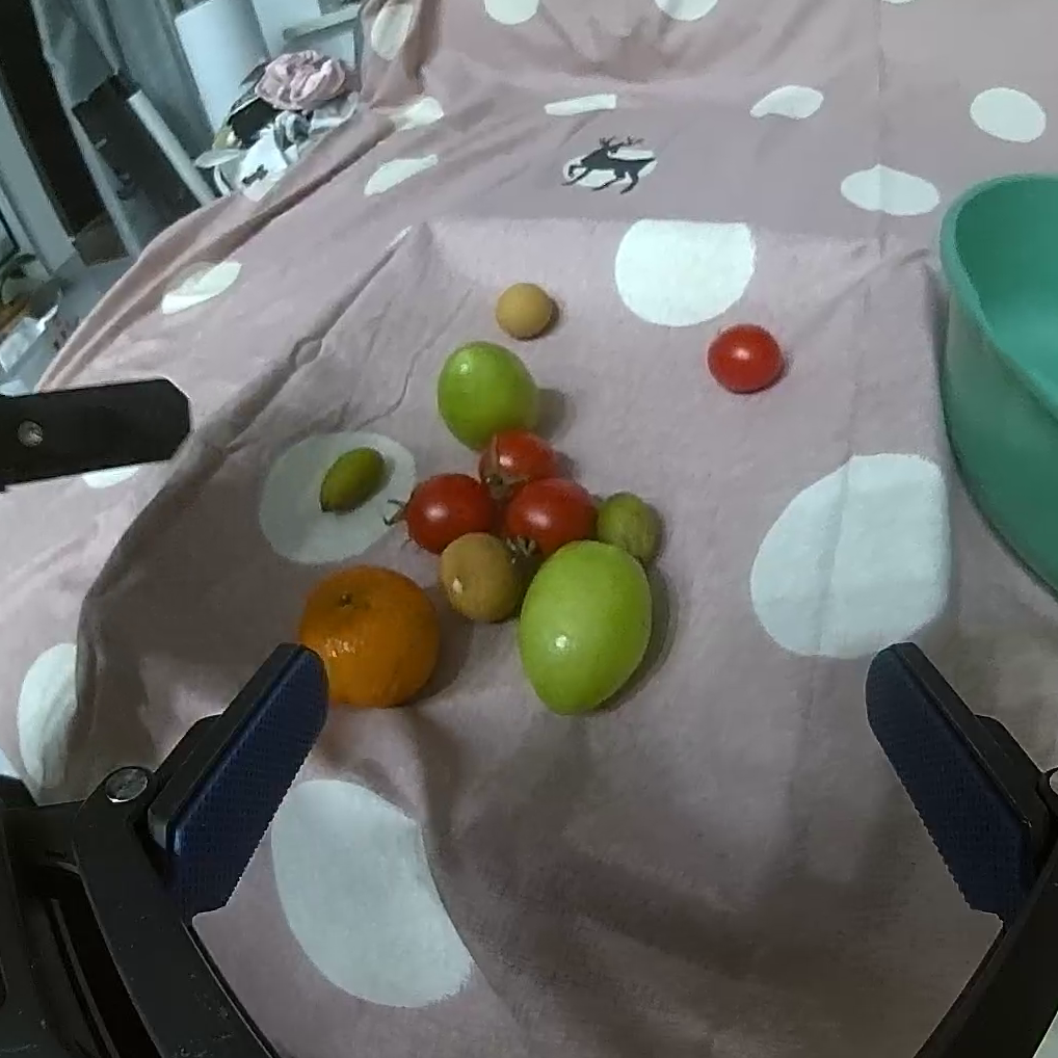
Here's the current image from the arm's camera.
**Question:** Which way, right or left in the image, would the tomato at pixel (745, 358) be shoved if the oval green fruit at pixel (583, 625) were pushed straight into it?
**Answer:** right

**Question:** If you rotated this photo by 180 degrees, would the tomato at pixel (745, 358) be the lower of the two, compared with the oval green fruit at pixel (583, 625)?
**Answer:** yes

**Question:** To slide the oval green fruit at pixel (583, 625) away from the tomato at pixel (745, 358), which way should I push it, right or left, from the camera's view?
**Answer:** left

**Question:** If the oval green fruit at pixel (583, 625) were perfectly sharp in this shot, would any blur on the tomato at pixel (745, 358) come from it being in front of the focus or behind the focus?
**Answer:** behind the focus

